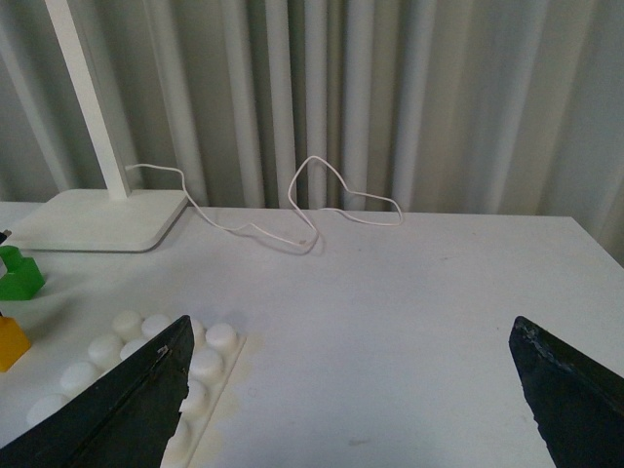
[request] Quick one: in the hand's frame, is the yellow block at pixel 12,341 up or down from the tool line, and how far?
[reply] Down 18.5 centimetres
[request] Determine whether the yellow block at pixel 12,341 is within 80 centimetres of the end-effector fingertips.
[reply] Yes
